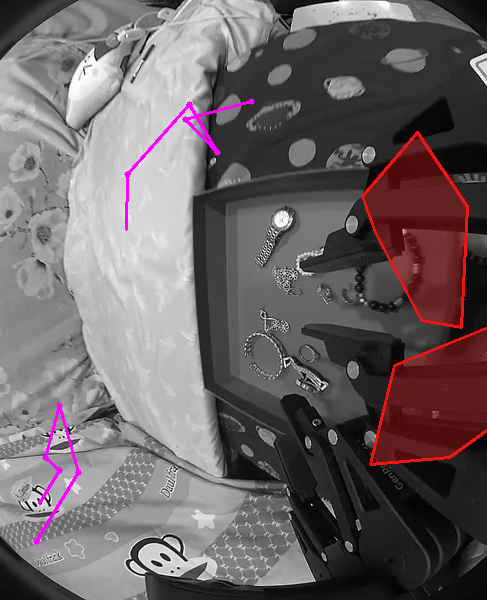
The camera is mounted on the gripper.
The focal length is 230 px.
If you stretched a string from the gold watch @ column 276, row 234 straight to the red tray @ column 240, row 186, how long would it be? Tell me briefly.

Just about 5.7 centimetres.

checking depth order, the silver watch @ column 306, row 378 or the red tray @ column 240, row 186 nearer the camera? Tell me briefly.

The red tray is closer to the camera.

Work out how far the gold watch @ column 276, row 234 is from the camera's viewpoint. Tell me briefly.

It's about 21.8 centimetres away.

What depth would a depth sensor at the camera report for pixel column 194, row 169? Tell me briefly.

I'd estimate 25.4 centimetres.

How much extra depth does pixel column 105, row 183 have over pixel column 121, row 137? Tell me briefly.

Just about 8.3 centimetres.

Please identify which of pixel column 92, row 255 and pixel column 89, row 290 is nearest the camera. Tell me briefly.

Pixel column 92, row 255 sits closer.

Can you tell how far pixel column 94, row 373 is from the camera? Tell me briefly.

Estimated at 87.7 centimetres.

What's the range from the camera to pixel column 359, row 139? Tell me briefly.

Roughly 15.2 centimetres from the viewpoint.

